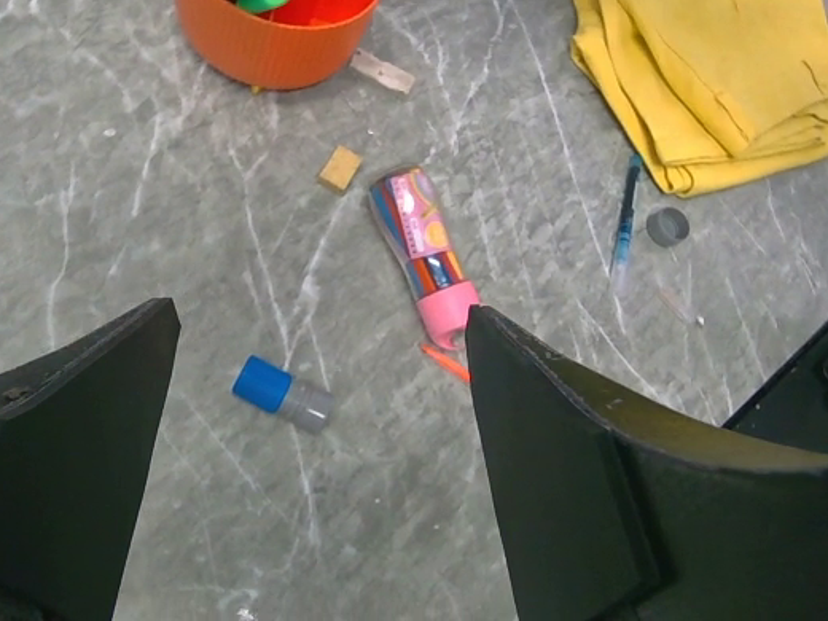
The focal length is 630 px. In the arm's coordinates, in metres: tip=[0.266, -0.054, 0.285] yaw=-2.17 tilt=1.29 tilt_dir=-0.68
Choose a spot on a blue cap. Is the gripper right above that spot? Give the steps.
Blue cap: at (260, 382)
Spot straight below the gripper: (224, 431)
Error right in the picture ≈ 0.017 m
Error up in the picture ≈ 0.028 m
Picture right, in the arm's axes = (cos(yaw), sin(yaw)) = (cos(-2.17), sin(-2.17)) = (-0.564, -0.826)
Picture up, in the arm's axes = (-sin(yaw), cos(yaw)) = (0.826, -0.564)
Move = error right × picture right + error up × picture up = 0.017 × (-0.564, -0.826) + 0.028 × (0.826, -0.564) = (0.014, -0.030) m
New position = tip + move = (0.266, -0.054) + (0.014, -0.030) = (0.280, -0.084) m
Distance to move = √(0.014² + (-0.030)²) = 0.033 m
Lined up (within 0.02 m)? 0.033 ≥ 0.02, so no
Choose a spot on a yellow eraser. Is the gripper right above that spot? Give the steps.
Yellow eraser: at (338, 174)
Spot straight below the gripper: (224, 431)
Error right in the picture ≈ 0.068 m
Error up in the picture ≈ 0.187 m
Picture right, in the arm's axes = (cos(yaw), sin(yaw)) = (cos(-2.17), sin(-2.17)) = (-0.564, -0.826)
Picture up, in the arm's axes = (-sin(yaw), cos(yaw)) = (0.826, -0.564)
Move = error right × picture right + error up × picture up = 0.068 × (-0.564, -0.826) + 0.187 × (0.826, -0.564) = (0.116, -0.162) m
New position = tip + move = (0.266, -0.054) + (0.116, -0.162) = (0.382, -0.216) m
Distance to move = √(0.116² + (-0.162)²) = 0.199 m
Lined up (within 0.02 m)? 0.199 ≥ 0.02, so no
